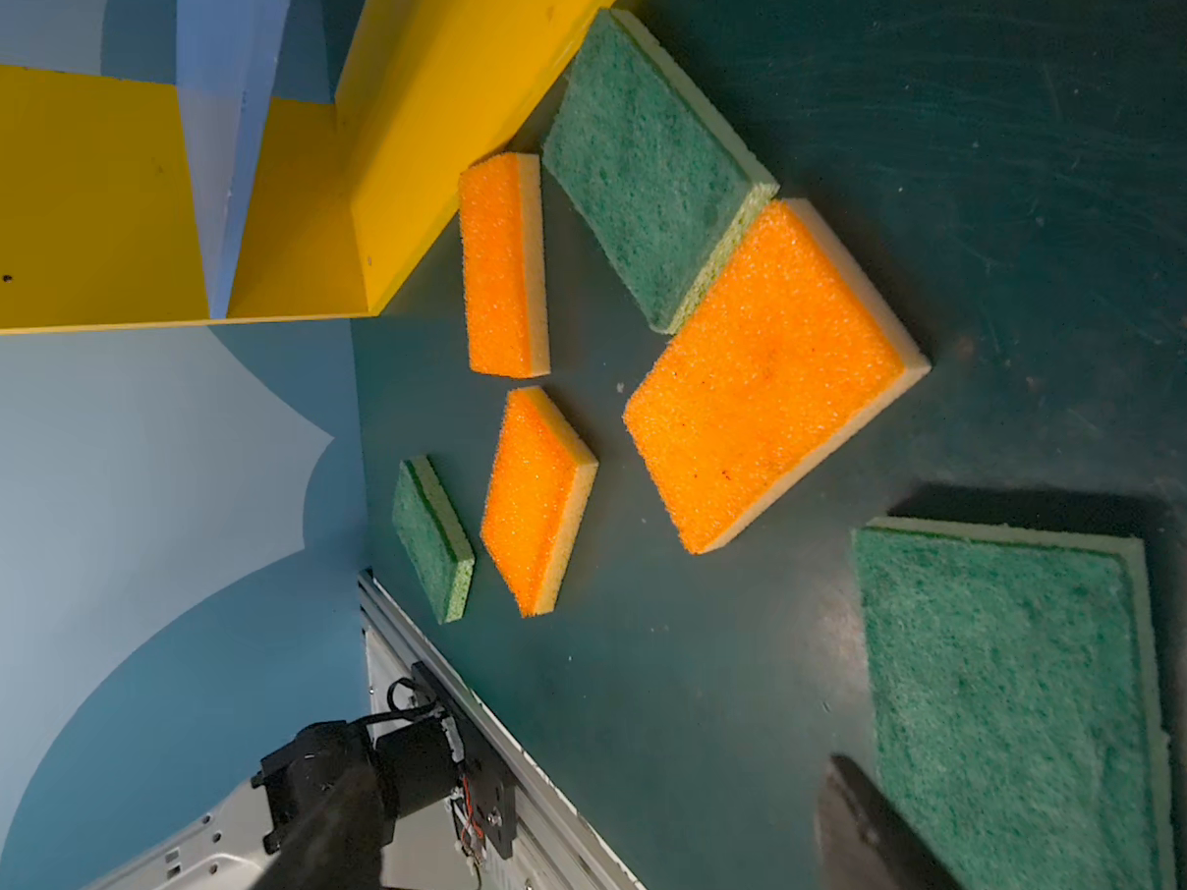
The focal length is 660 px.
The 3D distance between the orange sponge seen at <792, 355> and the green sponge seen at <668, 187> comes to 0.083 m.
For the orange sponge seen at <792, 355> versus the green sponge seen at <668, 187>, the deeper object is the green sponge.
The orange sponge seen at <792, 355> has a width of 0.069 m.
